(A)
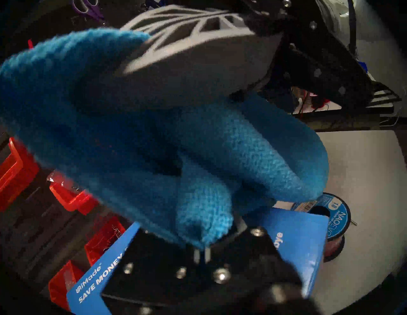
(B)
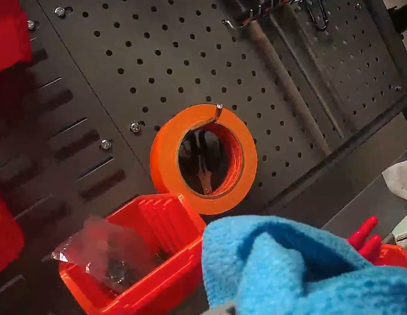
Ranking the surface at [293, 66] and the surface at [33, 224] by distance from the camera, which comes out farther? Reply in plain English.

The surface at [293, 66] sits farther back.

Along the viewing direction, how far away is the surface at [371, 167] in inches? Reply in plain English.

21.7in.

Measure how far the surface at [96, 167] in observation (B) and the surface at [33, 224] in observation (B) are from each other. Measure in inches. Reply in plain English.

It's about 3.4in.

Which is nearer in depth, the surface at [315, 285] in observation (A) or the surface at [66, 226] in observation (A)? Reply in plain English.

Going with the surface at [315, 285] in observation (A).

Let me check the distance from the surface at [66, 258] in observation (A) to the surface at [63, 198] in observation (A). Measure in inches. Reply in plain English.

I'd say 9.6in.

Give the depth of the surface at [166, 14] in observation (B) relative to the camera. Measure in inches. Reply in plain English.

Roughly 18.5in from the viewpoint.

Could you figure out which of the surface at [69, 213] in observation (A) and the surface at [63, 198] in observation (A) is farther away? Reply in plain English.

My answer is the surface at [69, 213] in observation (A).

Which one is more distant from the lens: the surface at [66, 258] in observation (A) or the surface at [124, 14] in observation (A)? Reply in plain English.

My answer is the surface at [124, 14] in observation (A).

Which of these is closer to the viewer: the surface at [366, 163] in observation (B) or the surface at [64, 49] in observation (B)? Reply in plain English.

It's the surface at [64, 49] in observation (B).

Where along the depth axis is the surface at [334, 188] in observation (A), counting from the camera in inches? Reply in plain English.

Approximately 13.1in.

